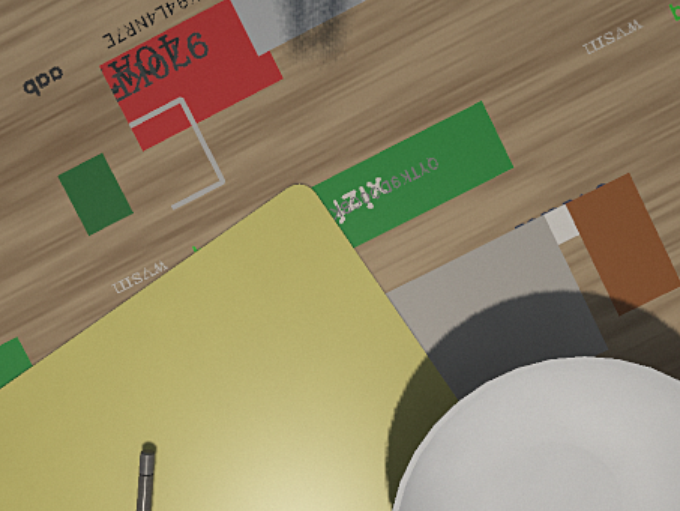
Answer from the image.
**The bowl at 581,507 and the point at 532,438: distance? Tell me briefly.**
My estimate is 4.8 centimeters.

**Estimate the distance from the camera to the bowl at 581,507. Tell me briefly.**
Its depth is about 40.2 centimeters.

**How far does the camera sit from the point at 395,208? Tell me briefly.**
I'd estimate 39.4 centimeters.

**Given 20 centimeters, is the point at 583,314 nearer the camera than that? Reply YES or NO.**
NO

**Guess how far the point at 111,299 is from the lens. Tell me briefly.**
The depth is 39.2 centimeters.

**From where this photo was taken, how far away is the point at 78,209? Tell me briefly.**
38.8 centimeters from the camera.

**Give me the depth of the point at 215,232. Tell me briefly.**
Around 39.2 centimeters.

